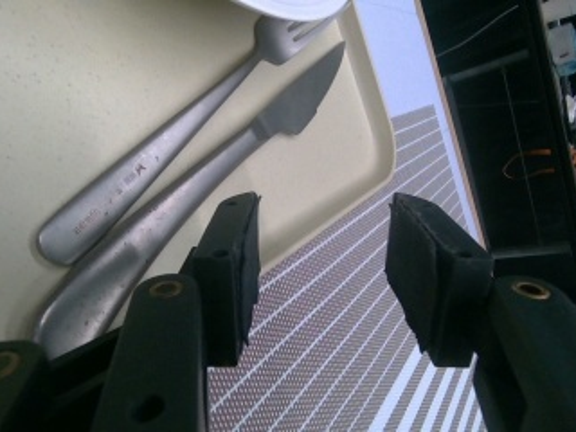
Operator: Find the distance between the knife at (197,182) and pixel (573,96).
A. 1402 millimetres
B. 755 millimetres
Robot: A
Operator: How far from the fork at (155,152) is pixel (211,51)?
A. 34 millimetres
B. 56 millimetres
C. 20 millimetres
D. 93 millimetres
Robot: B
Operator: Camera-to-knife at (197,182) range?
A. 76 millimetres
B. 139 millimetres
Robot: B
